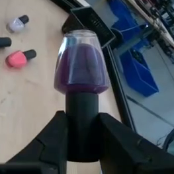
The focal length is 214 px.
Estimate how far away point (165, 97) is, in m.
3.81
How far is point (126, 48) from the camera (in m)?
3.09
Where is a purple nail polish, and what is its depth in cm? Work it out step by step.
Location: (79, 70)
Endpoints: (57, 61), (104, 61)
Apparent span = 104 - 57 = 47 px
Physical span ≈ 2.3 cm
Distance = focal length × physical span / apparent span = 214 × 2.3 / 47 = 10.5 cm
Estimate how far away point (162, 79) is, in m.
4.36
